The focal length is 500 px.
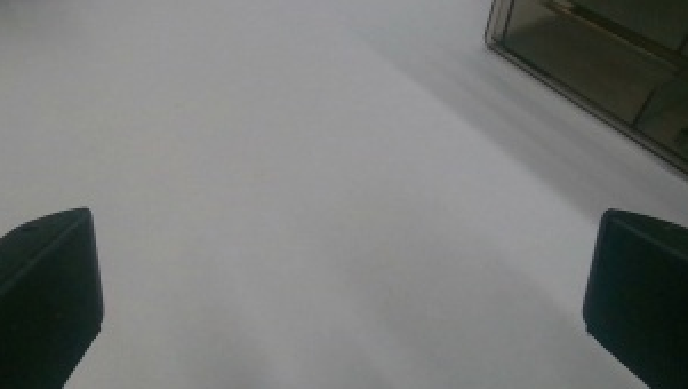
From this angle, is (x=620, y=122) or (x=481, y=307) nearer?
(x=481, y=307)

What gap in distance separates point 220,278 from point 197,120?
8.6cm

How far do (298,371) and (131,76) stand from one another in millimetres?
175

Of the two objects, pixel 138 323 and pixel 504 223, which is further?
pixel 504 223

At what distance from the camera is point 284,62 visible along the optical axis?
0.248 metres

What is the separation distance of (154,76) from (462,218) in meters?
0.164

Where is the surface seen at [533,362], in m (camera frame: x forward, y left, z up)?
(0.150, -0.054, -0.049)

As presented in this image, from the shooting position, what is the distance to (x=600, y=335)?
0.093 m

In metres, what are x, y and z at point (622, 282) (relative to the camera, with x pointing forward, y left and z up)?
(0.087, -0.045, -0.014)

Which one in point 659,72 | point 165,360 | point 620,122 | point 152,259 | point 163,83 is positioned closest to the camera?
point 165,360

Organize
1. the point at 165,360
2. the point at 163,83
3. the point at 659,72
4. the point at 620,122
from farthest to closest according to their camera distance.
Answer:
the point at 163,83
the point at 620,122
the point at 659,72
the point at 165,360

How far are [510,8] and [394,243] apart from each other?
129 mm

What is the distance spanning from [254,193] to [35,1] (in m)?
0.228

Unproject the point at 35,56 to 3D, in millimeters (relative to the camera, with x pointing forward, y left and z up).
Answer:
(254, 169, 76)

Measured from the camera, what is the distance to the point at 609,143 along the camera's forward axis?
0.693 feet

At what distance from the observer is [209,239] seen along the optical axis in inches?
6.92

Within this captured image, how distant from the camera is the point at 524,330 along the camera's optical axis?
157mm

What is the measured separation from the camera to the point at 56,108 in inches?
8.78

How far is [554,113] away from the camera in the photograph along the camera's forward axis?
22.3 cm

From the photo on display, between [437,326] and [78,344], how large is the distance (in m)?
0.109

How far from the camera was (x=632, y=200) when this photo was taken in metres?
0.192

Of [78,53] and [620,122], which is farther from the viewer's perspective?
[78,53]

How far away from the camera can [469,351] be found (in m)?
0.152
